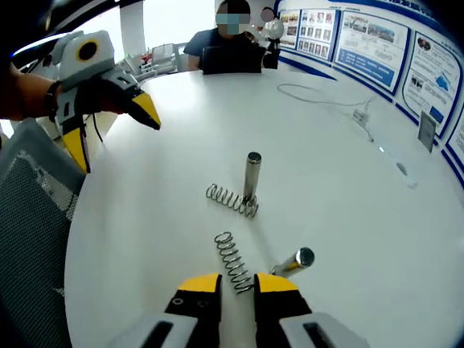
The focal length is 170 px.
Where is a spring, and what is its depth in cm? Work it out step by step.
Location: (225, 244)
Edge pixels: (224, 266), (242, 258)
Span in pixels = sqrt((242 - 224)^2 + (266 - 258)^2) = 20 px
Real span ≈ 1.6 cm
Depth = focal length * real span / span in pixels = 170 * 1.6 / 20 = 13.6 cm
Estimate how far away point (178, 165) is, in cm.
19.9
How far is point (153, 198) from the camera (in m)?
0.169
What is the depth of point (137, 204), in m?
0.162
